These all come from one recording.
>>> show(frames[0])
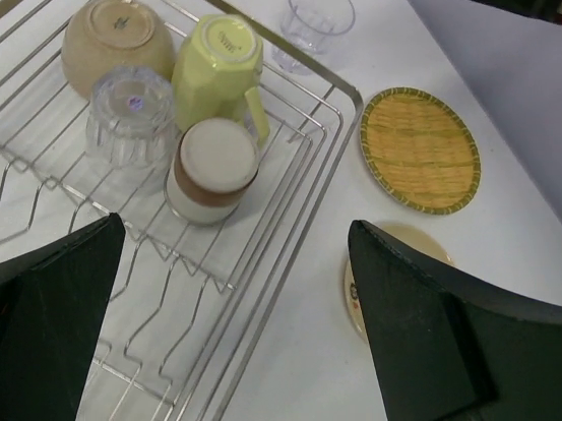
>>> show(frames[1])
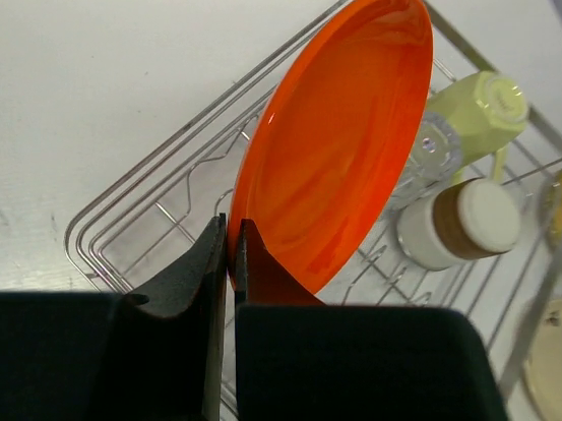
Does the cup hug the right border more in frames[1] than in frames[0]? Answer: yes
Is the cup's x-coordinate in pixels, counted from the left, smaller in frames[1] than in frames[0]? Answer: no
